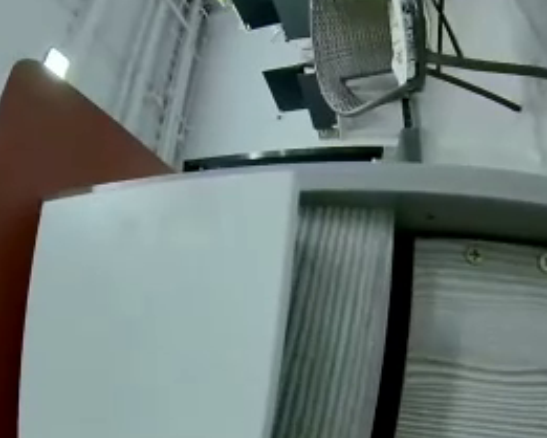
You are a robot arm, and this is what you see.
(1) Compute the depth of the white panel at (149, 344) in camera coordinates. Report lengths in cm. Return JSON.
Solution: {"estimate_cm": 9.7}
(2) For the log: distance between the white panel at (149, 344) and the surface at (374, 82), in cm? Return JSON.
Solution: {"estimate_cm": 380.1}
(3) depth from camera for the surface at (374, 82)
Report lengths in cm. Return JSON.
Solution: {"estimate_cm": 342.3}
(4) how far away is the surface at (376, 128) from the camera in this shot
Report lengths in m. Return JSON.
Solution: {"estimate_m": 3.317}
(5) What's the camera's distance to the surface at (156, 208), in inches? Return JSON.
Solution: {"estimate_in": 4.3}
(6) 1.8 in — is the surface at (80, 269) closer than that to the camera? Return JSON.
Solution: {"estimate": false}
